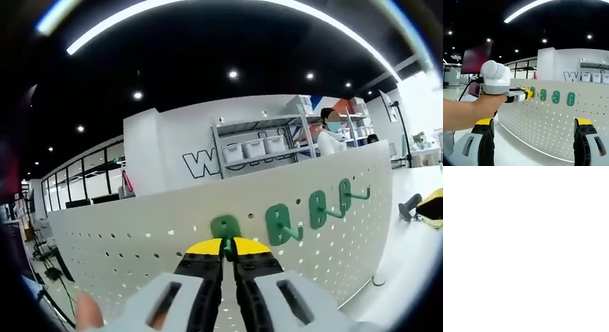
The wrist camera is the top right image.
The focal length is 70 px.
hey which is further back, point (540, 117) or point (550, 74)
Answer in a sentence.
In this photo, of point (540, 117) and point (550, 74), the more distant one is point (550, 74).
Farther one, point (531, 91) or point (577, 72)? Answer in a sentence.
Of the two, point (531, 91) and point (577, 72), the farther is point (577, 72).
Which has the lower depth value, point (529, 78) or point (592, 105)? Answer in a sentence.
Measured from the camera, the closer of point (529, 78) and point (592, 105) is point (592, 105).
